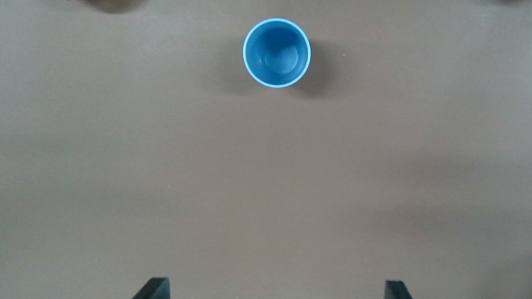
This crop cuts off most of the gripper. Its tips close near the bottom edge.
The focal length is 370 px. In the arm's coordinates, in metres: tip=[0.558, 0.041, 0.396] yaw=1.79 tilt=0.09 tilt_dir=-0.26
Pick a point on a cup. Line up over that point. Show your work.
Cup: at (276, 45)
Where the gripper would land: (305, 145)
Offset right in the image ≈ -0.039 m
Offset up in the image ≈ 0.146 m
Image right, in the arm's axes = (cos(yaw), sin(yaw)) = (cos(1.79), sin(1.79)) = (-0.217, 0.976)
Image up, in the arm's axes = (-sin(yaw), cos(yaw)) = (-0.976, -0.217)
Move = offset right · image right + offset up · image up = -0.039 · (-0.217, 0.976) + 0.146 · (-0.976, -0.217) = (-0.134, -0.070) m
New position = tip + move = (0.558, 0.041) + (-0.134, -0.070) = (0.424, -0.029) m
Distance to move = √((-0.134)² + (-0.070)²) = 0.151 m
Lined up already (within 0.02 m)? 0.151 ≥ 0.02, so no
